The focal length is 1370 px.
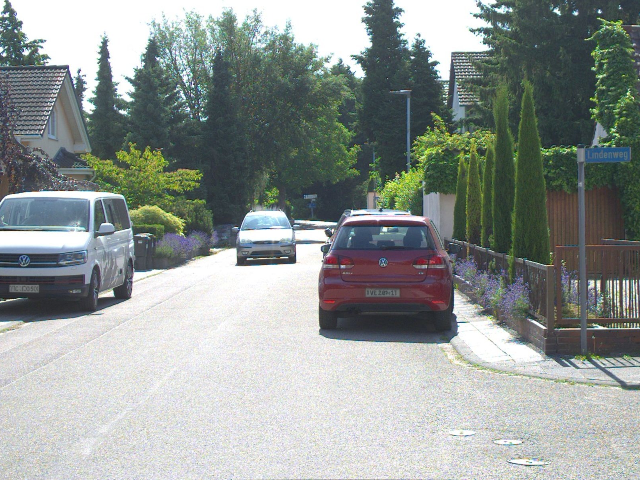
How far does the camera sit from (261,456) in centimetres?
865

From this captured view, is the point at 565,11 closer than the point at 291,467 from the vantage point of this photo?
No

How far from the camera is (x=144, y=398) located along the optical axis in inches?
451

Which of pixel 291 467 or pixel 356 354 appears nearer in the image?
pixel 291 467

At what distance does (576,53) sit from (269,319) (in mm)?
35680

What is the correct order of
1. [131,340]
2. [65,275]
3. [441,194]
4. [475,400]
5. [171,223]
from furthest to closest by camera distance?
[171,223], [441,194], [65,275], [131,340], [475,400]

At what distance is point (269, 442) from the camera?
9.19 m

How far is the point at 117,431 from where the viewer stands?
9.72 m

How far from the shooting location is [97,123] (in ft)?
168

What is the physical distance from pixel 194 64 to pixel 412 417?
5765 cm

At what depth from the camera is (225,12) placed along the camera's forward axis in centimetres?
6921

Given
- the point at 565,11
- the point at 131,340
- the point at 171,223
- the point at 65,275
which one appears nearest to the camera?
the point at 131,340

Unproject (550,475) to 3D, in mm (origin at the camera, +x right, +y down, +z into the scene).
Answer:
(1372, 1389, 8143)

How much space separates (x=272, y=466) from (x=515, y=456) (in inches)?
63.3

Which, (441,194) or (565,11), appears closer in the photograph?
(441,194)

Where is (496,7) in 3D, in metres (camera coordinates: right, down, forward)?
(7.13, -9.36, 55.32)

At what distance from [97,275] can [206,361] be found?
7839 mm

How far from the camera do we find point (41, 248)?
70.1 feet

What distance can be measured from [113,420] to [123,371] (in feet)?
10.5

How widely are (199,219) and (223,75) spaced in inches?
704

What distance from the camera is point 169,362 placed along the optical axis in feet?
46.4

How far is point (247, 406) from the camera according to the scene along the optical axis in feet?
36.1

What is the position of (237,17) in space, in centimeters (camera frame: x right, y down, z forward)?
(-390, -1049, 6518)
